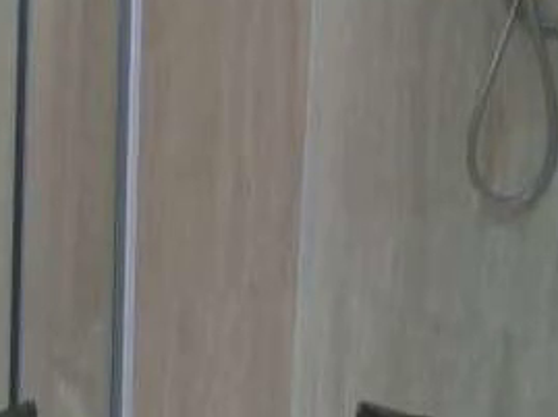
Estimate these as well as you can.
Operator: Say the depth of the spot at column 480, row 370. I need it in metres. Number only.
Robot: 1.144
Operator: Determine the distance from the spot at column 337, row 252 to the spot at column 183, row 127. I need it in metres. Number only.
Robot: 0.364
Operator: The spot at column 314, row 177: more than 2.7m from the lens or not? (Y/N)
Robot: N
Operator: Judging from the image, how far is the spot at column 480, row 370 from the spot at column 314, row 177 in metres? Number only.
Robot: 0.401
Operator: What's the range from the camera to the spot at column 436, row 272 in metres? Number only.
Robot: 1.188
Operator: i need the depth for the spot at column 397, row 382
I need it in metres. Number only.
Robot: 1.236
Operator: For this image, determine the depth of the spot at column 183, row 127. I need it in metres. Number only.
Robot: 1.123
